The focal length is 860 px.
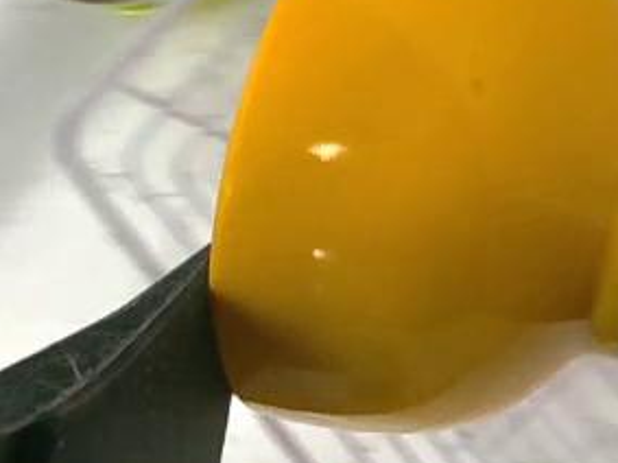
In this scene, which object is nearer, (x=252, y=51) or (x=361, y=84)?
(x=361, y=84)

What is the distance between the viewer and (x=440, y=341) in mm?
119

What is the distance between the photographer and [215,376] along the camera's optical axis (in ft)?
0.432

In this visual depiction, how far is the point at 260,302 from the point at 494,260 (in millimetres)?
33

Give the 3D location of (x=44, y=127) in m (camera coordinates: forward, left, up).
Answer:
(0.497, 0.144, 0.059)

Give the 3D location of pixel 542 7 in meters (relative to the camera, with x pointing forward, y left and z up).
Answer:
(0.118, -0.034, 0.032)

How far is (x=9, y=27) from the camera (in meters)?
0.517

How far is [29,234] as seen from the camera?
49.2 cm

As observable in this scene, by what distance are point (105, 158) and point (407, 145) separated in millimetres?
386

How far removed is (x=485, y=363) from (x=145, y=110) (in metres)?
0.376

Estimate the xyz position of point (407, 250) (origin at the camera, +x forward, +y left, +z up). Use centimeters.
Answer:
(11.5, -1.3, -0.2)

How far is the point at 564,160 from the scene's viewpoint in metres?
0.118

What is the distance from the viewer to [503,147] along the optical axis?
0.379 ft

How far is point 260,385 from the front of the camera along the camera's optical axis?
0.131 m

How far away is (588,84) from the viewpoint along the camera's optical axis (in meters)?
0.119

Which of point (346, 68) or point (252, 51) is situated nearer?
point (346, 68)

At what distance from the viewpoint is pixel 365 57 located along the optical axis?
4.51 inches

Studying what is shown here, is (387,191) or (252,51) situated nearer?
(387,191)

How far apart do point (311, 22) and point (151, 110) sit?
1.205 ft

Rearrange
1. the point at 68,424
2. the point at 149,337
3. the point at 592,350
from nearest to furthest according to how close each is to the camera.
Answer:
the point at 68,424
the point at 149,337
the point at 592,350

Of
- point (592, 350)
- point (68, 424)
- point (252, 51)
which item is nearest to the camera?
point (68, 424)

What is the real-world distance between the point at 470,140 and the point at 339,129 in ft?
0.059
